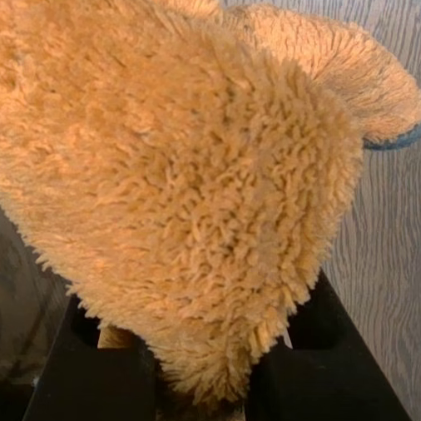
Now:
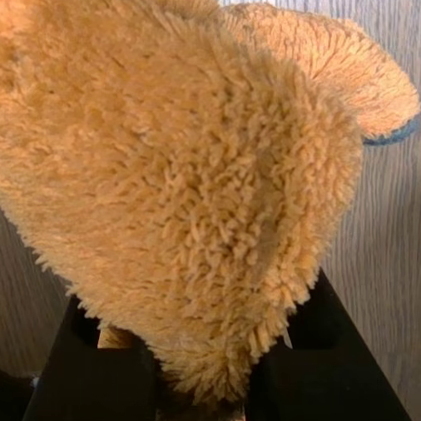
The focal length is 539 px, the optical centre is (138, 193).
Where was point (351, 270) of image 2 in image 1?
out of view
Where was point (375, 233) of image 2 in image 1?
out of view
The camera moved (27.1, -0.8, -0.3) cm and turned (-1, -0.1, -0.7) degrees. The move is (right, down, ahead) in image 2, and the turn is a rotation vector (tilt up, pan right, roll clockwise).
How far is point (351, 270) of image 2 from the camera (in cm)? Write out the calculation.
In image 1: out of view, so can't triangulate
Depth by eye ≈ 51.9 cm
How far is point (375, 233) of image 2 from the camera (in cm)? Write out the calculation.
In image 1: out of view, so can't triangulate
Depth by eye ≈ 50.2 cm
